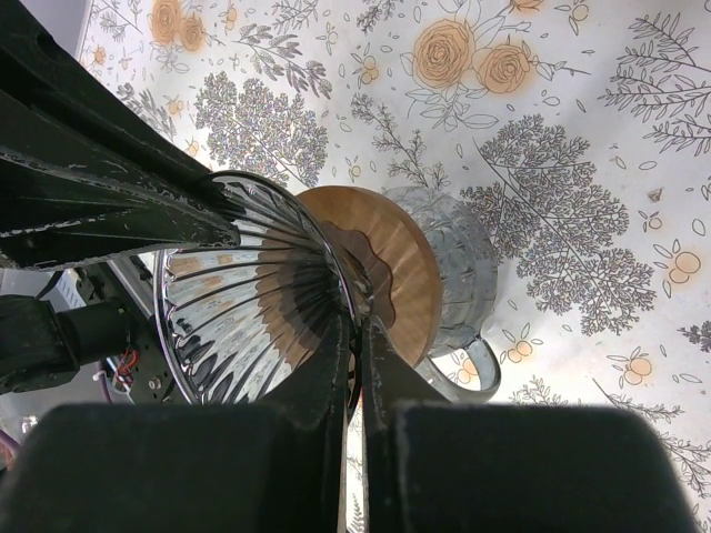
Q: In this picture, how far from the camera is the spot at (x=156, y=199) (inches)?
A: Roughly 5.6 inches from the viewpoint.
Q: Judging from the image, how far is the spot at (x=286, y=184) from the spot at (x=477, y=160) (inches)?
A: My estimate is 6.1 inches.
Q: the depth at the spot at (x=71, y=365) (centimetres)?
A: Looks like 42.5 centimetres.
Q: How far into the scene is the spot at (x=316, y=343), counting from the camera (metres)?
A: 0.214 metres or so.
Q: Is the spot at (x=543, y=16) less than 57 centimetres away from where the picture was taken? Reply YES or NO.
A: YES
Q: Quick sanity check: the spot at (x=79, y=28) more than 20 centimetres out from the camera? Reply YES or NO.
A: YES
